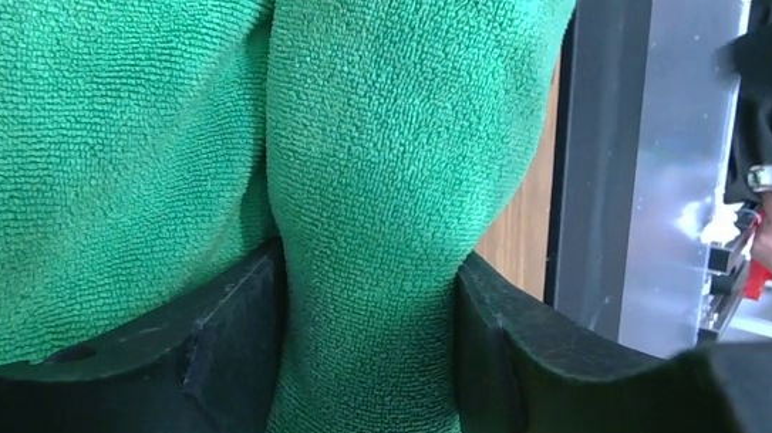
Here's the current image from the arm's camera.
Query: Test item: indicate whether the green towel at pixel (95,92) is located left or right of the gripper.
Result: left
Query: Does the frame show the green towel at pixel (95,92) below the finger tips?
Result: no
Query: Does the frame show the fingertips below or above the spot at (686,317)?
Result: above
